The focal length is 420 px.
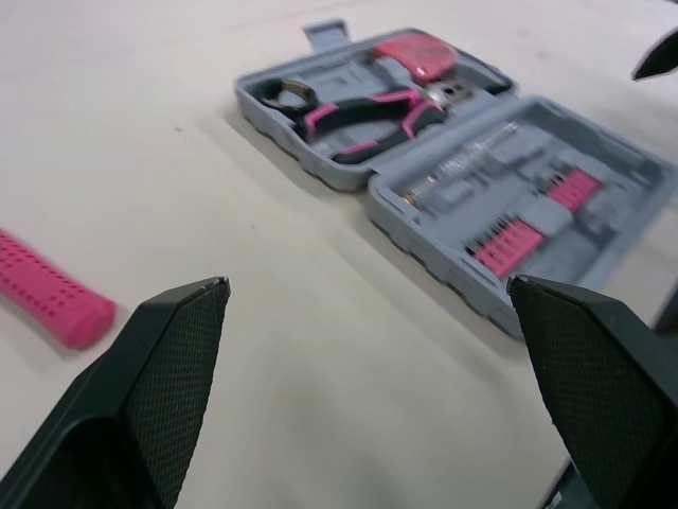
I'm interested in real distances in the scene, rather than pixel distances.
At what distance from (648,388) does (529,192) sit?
0.660 ft

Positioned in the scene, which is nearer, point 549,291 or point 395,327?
point 549,291

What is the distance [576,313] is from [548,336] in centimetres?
1.3

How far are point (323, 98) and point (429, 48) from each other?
11.0 centimetres

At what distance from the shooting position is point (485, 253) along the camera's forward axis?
0.20 meters

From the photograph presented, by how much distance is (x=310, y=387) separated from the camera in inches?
6.31

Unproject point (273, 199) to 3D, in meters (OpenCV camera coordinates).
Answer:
(-0.031, -0.029, 0.223)

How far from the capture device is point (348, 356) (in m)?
0.17

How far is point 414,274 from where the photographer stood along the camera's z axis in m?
0.20

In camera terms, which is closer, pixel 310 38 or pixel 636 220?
pixel 636 220

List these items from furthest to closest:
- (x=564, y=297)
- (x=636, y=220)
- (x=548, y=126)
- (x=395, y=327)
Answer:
(x=548, y=126) > (x=636, y=220) > (x=395, y=327) > (x=564, y=297)

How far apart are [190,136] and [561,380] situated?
234mm

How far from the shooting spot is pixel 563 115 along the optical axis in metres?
0.29

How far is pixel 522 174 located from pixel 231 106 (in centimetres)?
19.0

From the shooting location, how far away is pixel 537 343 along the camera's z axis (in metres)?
0.09

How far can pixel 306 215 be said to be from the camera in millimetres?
218

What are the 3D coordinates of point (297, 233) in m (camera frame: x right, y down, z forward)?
(-0.017, -0.011, 0.210)

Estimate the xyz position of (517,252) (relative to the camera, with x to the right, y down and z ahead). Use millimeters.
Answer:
(91, -1, 201)

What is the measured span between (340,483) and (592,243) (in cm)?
18.3

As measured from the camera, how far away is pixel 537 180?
0.25 metres

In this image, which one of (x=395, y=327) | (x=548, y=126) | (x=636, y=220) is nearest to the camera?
(x=395, y=327)

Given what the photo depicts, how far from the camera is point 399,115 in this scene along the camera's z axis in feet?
0.94

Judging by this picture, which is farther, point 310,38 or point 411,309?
point 310,38
